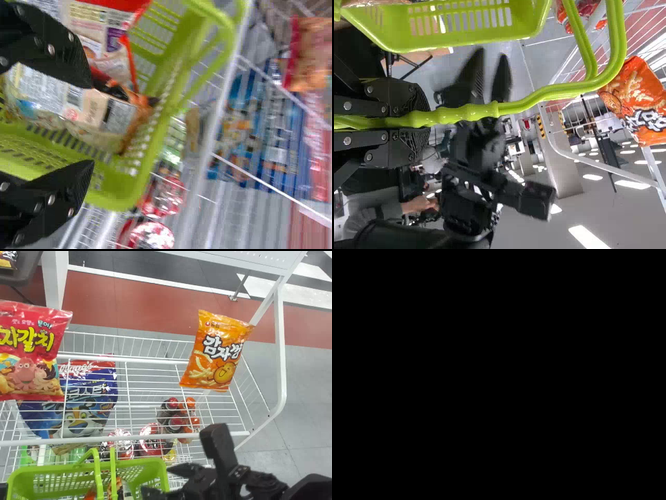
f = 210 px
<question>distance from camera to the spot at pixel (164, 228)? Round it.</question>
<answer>54 centimeters.</answer>
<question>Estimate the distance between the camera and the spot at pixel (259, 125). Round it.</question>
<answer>39 centimeters.</answer>
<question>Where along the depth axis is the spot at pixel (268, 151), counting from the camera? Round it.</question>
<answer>37 centimeters.</answer>
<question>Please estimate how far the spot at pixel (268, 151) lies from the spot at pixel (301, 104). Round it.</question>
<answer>10 centimeters.</answer>
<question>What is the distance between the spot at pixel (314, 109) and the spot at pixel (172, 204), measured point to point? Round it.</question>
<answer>40 centimeters.</answer>
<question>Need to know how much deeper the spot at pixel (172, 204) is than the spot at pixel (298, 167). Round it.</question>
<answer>20 centimeters.</answer>
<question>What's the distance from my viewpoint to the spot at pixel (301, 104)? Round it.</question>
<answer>35 centimeters.</answer>
